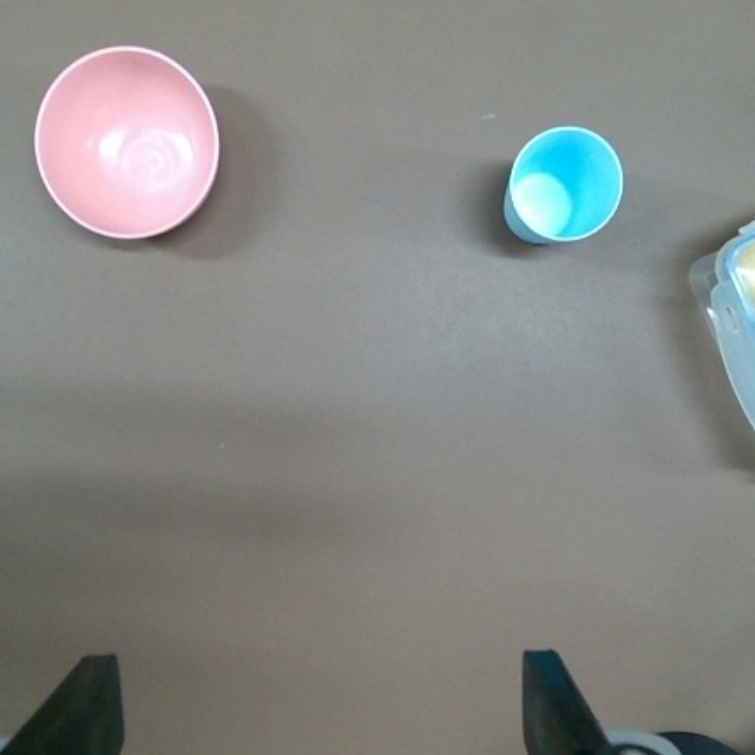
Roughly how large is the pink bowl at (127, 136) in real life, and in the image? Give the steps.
Real size ≈ 13.4 cm
Edge pixels: (127, 46), (127, 237)
Apparent size = 237 - 46 = 191 px
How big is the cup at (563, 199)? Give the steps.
Real size ≈ 8.6 cm
Edge pixels: (563, 127), (563, 240)
Apparent size = 240 - 127 = 113 px
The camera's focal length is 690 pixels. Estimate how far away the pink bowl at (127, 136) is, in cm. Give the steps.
Distance = focal length · real size / apparent size = 690 · 13.4 / 191 = 48.4 cm
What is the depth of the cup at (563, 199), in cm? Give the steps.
Distance = focal length · real size / apparent size = 690 · 8.6 / 113 = 52.5 cm
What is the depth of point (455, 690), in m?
0.577
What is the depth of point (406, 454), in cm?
55.7
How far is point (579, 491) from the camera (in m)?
0.557
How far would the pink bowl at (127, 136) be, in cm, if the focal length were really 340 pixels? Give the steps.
Distance = focal length · real size / apparent size = 340 · 13.4 / 191 = 23.9 cm
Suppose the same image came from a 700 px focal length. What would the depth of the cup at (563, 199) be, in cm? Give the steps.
Distance = focal length · real size / apparent size = 700 · 8.6 / 113 = 53.3 cm
